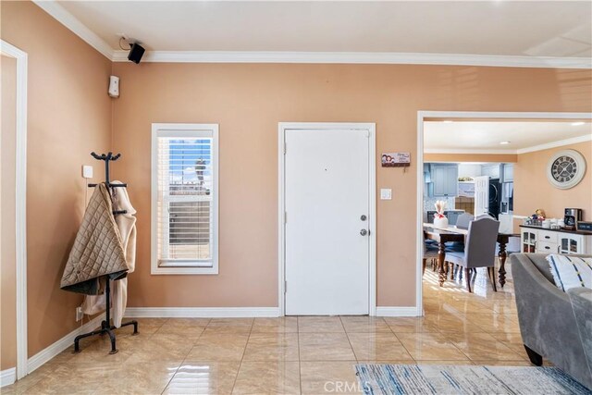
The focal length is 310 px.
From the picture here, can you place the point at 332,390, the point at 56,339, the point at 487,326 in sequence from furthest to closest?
the point at 487,326 > the point at 56,339 > the point at 332,390

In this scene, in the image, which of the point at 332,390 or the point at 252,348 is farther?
the point at 252,348

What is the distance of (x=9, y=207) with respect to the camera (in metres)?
2.10

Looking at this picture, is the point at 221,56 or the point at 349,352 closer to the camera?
the point at 349,352

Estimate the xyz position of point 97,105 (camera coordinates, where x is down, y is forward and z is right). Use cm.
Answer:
(-89, 299, -193)

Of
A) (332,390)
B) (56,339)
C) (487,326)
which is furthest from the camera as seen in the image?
(487,326)

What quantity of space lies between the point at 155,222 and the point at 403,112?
2.85 m

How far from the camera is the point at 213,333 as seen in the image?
2852 mm

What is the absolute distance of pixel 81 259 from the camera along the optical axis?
2379 millimetres

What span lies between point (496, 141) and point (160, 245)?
659 cm

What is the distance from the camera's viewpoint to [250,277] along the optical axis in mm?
3236

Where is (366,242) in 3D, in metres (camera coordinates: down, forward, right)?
(0.48, 3.24, 0.74)

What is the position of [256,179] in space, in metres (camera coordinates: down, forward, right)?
(-0.18, 3.24, -0.41)

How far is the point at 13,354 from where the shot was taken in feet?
6.95

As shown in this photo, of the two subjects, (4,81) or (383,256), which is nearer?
(4,81)

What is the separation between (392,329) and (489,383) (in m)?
0.93

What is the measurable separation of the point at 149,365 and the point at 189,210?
1.45m

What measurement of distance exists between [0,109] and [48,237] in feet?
3.13

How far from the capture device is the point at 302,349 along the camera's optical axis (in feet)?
8.38

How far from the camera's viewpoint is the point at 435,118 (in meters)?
3.29

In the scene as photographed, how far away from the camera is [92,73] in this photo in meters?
2.92

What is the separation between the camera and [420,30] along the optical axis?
274 cm

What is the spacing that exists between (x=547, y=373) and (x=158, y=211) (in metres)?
3.56
